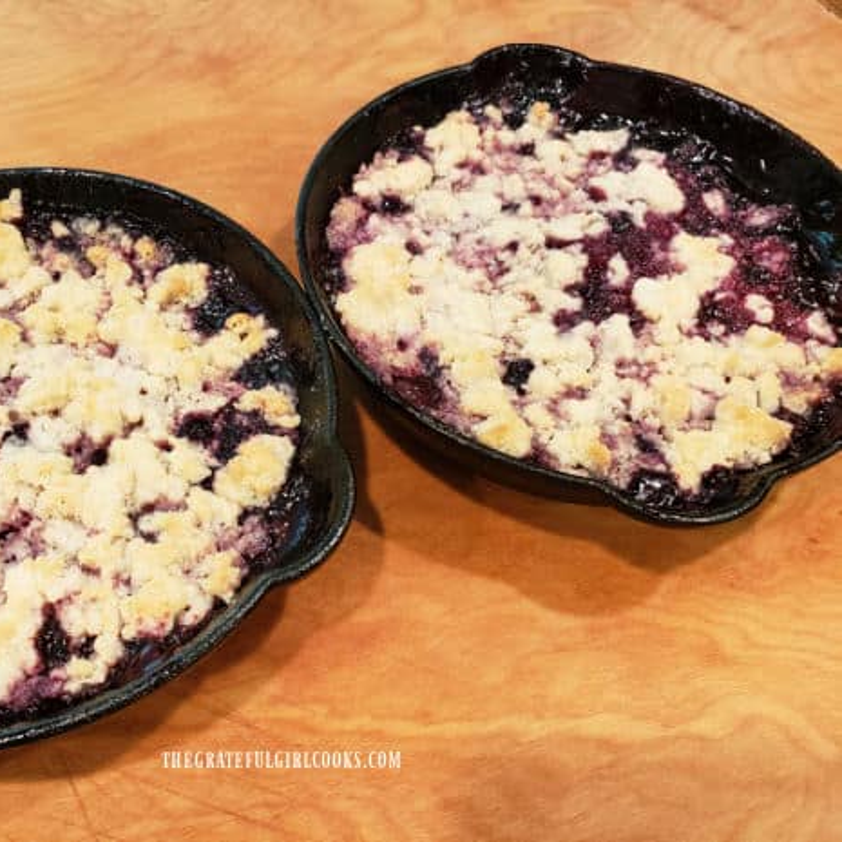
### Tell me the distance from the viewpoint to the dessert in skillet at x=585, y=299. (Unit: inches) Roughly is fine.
14 inches

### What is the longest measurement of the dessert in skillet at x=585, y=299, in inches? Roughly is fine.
6 inches

